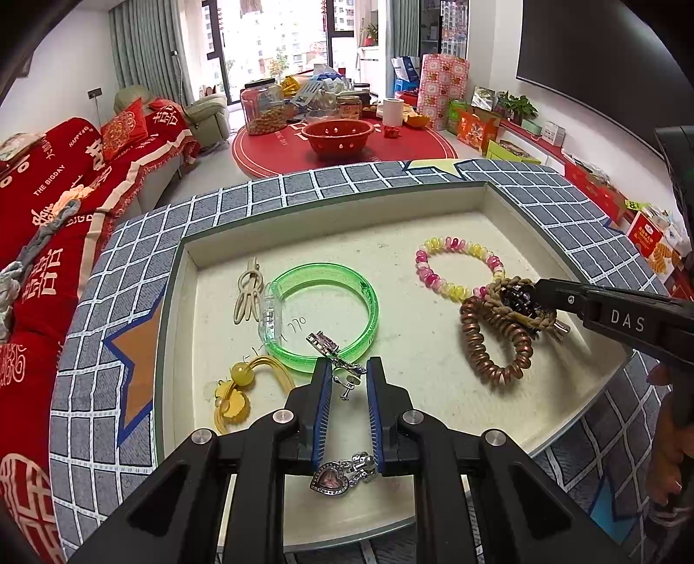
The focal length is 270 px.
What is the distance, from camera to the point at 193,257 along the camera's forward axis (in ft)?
0.623

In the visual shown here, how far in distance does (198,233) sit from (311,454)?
0.183 meters

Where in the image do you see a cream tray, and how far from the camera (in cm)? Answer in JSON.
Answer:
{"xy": [486, 204], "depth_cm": 23.3}

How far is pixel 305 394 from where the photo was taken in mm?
92

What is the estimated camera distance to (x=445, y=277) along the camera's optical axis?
185 millimetres

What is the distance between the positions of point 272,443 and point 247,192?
290mm

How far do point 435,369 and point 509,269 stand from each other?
0.116 meters

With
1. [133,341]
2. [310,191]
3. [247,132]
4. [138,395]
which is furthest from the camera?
[247,132]

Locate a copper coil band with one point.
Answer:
(490, 346)

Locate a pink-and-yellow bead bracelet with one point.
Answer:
[456, 269]

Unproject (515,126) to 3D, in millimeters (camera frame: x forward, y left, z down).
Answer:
(1462, -1281, -1318)

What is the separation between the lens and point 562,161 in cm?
113.3

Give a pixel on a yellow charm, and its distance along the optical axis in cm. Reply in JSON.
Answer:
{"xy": [236, 391], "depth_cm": 13.1}

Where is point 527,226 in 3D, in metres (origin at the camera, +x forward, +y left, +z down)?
(0.191, -0.155, -0.061)

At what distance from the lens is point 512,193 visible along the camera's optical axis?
27.9 centimetres

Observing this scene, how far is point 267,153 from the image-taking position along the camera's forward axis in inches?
25.73

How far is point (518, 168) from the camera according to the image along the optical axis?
32.9 cm

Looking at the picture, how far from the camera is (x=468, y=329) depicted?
0.145 m

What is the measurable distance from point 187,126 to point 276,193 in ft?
6.381

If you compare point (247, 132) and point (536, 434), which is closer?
point (536, 434)

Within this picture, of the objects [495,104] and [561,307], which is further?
[495,104]

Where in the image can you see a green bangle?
(321, 311)
